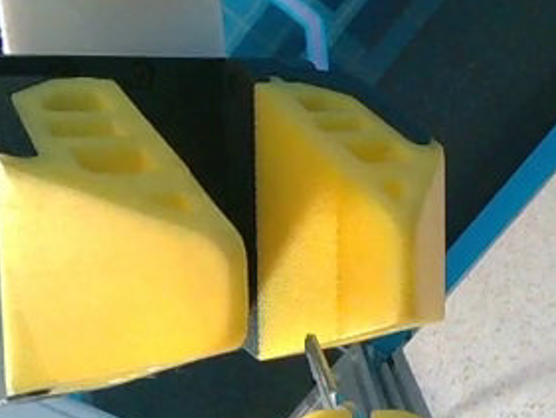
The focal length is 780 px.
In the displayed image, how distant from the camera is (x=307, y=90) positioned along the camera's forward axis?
15.9 cm

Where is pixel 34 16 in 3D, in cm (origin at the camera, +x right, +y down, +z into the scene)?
(-5.0, -4.0, 16.4)

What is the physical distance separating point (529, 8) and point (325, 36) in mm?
204

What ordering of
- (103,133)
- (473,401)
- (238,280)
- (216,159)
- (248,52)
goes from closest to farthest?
(238,280), (103,133), (216,159), (473,401), (248,52)

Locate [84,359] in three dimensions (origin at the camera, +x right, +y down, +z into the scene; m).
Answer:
(-0.026, 0.020, 0.107)

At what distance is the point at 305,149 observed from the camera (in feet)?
0.451

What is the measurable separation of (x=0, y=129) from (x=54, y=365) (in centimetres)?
3.6

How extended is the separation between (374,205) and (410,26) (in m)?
0.651

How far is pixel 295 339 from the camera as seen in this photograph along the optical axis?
0.147m

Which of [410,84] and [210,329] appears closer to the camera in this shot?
[210,329]

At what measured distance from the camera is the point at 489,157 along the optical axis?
0.782 metres

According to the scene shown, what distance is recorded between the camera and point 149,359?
0.104 metres

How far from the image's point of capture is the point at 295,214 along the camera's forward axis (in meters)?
0.143

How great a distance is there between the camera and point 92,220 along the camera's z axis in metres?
0.103

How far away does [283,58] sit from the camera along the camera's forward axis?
0.737 meters

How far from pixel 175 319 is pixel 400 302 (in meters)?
0.032

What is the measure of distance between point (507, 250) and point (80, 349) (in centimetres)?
63.0

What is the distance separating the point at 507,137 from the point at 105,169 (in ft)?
2.342

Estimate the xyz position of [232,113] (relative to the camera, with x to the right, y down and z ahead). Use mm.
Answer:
(-10, -21, 172)

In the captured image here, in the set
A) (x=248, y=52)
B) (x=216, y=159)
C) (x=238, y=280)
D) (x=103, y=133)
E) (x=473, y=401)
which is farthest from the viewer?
(x=248, y=52)

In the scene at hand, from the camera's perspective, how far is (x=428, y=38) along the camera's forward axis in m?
0.738

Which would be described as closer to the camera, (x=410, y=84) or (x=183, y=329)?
(x=183, y=329)

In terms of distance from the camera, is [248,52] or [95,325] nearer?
[95,325]
